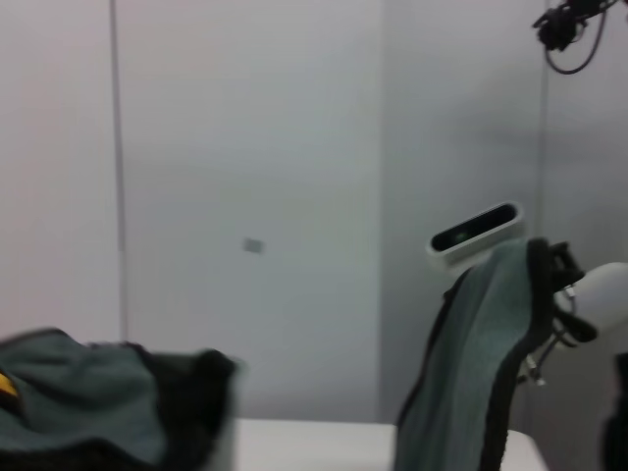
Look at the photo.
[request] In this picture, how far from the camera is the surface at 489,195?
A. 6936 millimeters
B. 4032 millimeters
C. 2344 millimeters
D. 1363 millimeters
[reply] D.
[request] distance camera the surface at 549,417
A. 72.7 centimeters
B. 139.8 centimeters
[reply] B.
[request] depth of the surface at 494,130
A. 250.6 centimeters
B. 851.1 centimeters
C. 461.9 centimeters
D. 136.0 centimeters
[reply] D.
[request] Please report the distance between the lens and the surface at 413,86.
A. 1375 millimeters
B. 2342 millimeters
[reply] A.
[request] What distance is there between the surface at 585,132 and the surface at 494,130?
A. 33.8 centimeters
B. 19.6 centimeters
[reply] B.
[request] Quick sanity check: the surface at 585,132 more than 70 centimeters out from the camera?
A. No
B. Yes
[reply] B.
